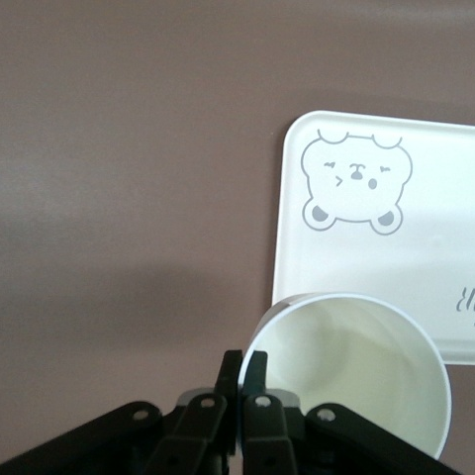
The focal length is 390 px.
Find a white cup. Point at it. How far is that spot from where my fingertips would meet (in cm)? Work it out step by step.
Where the fingertips would meet: at (244, 386), depth ~ 16.4 cm
White cup: at (349, 350), depth ~ 20.6 cm
Ahead = object depth - fingertip depth = 20.6 - 16.4 = 4.2 cm
Right of the fingertips ~ 5.4 cm
Down from the fingertips ~ -0.4 cm
Distance = sqrt(ahead**2 + right**2 + down**2) = sqrt(4.2**2 + 5.4**2 + (-0.4)**2) = 6.9 cm
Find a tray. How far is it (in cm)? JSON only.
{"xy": [448, 222], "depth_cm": 35.9}
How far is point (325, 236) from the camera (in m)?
0.349
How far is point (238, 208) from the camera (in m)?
0.344
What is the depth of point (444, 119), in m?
0.353
